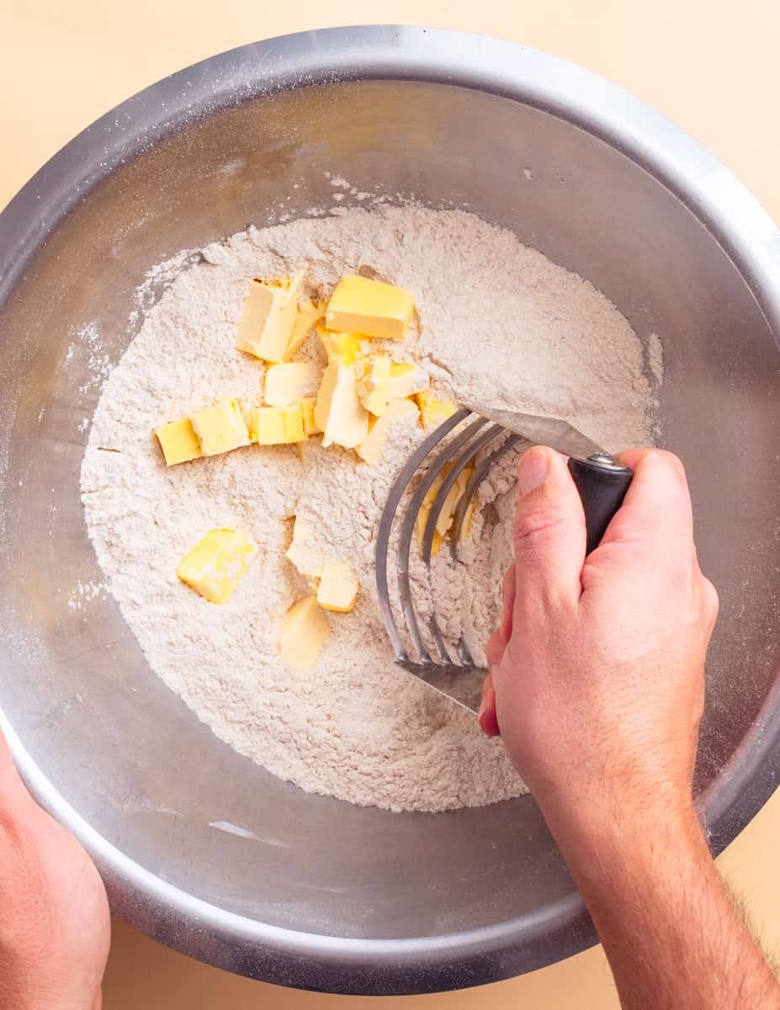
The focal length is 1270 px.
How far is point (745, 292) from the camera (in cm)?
44.7
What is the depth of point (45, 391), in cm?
48.1
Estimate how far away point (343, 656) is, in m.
0.513
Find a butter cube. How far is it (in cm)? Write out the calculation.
Position in the image: (269, 317)
Edges: (256, 357), (298, 271)
Span in pixels = √((298 - 256)² + (357 - 271)²) = 96 px
Real span ≈ 3.8 cm
Depth = focal length × real span / span in pixels = 1270 × 3.8 / 96 = 50.3 cm
